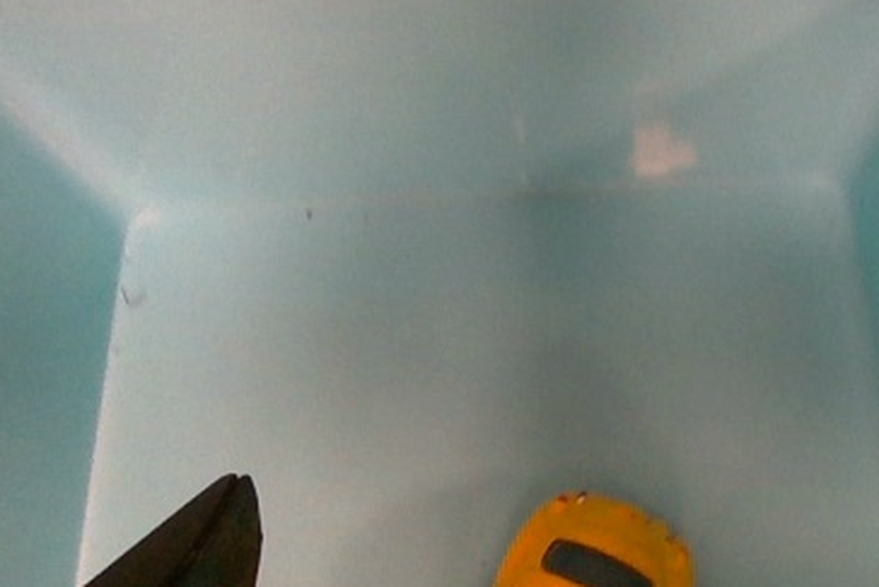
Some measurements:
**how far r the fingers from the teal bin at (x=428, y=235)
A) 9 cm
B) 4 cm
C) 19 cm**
C

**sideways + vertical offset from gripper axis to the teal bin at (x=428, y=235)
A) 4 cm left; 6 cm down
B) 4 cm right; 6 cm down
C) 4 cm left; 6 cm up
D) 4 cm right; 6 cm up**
A

